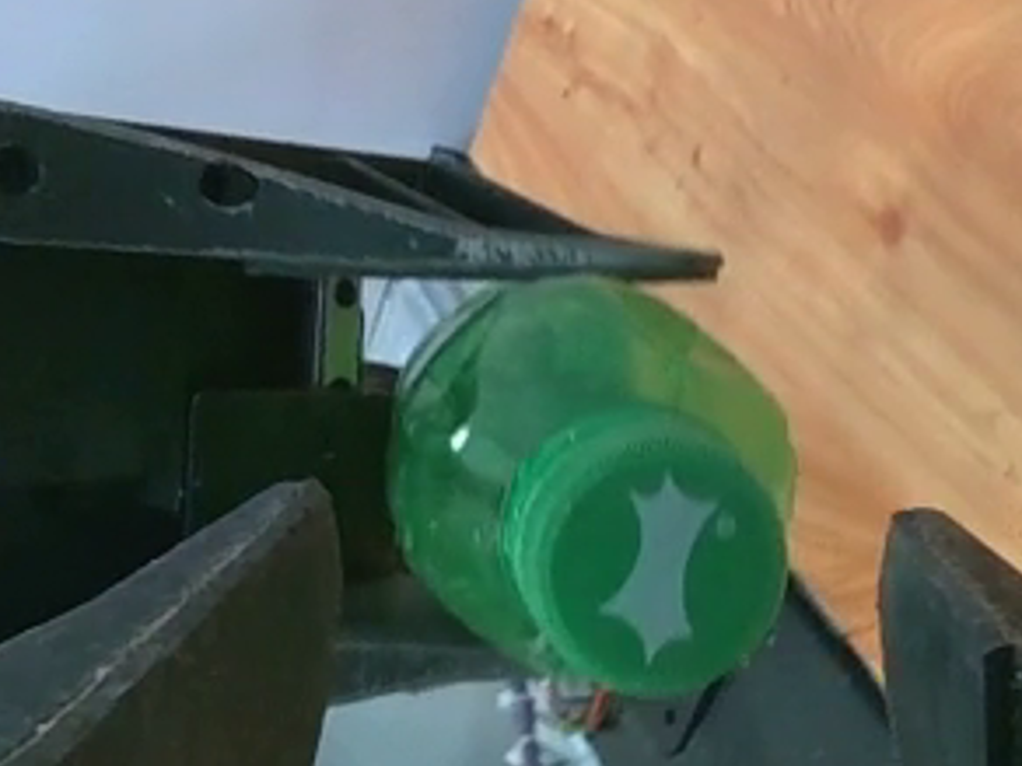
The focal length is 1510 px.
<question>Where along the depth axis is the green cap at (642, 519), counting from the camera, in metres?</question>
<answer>0.166 metres</answer>
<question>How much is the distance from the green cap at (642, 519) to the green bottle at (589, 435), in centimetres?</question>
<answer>1.2 centimetres</answer>
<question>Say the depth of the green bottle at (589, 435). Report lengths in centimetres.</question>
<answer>17.1 centimetres</answer>
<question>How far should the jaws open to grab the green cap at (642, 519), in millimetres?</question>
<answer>29 millimetres</answer>
